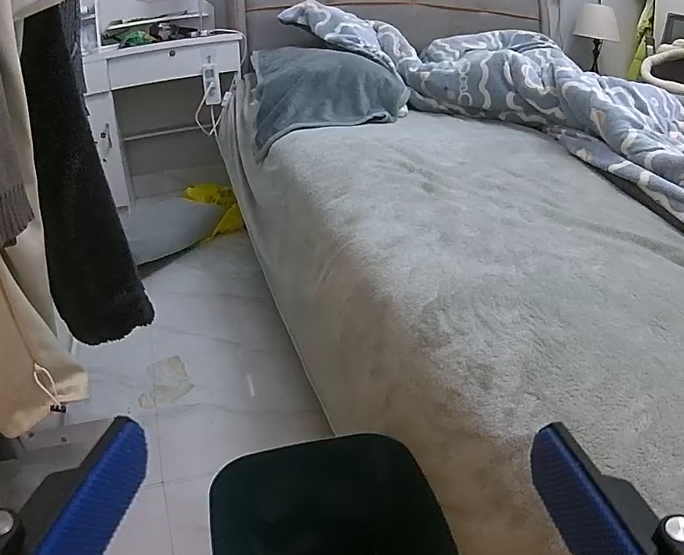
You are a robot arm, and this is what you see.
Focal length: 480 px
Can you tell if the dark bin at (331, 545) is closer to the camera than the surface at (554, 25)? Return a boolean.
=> True
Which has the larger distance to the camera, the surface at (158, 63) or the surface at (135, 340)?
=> The surface at (158, 63).
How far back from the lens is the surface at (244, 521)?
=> Approx. 51.1 centimetres.
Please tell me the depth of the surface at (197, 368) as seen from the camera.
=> Approx. 103.0 centimetres.
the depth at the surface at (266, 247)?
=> Approx. 112.7 centimetres.
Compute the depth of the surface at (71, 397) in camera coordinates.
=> Approx. 54.0 centimetres.
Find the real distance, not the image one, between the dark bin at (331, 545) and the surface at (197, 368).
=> Approx. 55.4 centimetres.
